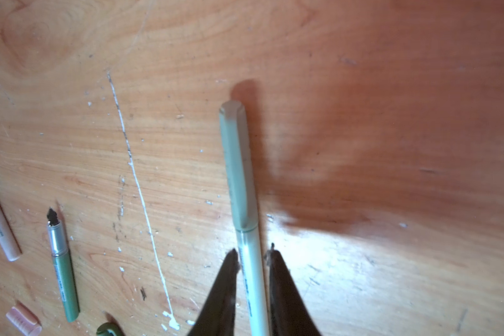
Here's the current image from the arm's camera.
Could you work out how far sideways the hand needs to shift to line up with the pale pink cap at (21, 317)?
To be in line with the pale pink cap at (21, 317), the fingertips should slide 30.8 cm left.

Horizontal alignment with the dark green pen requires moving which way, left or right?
Horizontally, the dark green pen is offset from the gripper to the left.

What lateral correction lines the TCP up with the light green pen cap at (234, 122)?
For the fingers to line up with the light green pen cap at (234, 122), the hand should shift 0.7 cm left.

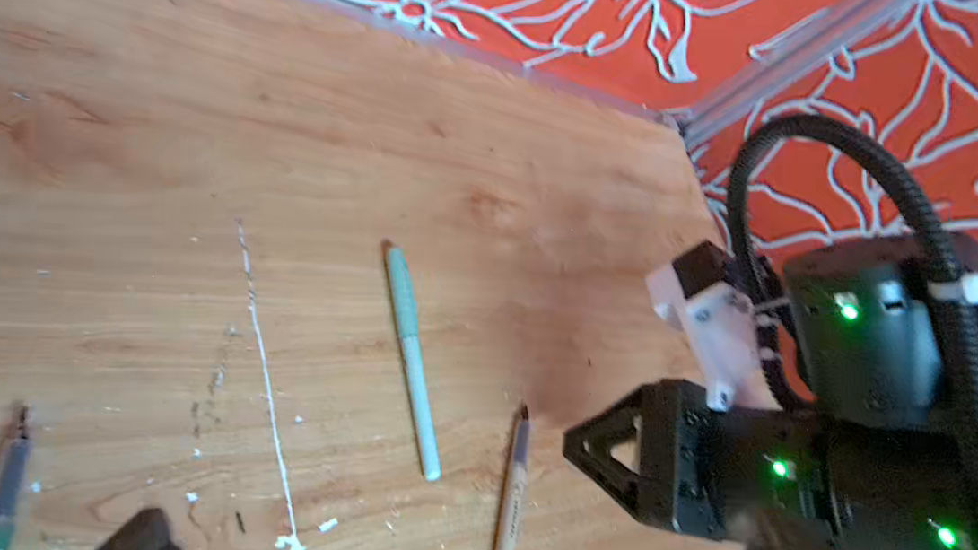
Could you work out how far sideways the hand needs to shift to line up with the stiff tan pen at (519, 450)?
To be in line with the stiff tan pen at (519, 450), the fingertips should slide 4.8 cm right.

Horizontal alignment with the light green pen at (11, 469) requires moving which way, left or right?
Horizontally, the light green pen at (11, 469) is offset from the gripper to the left.

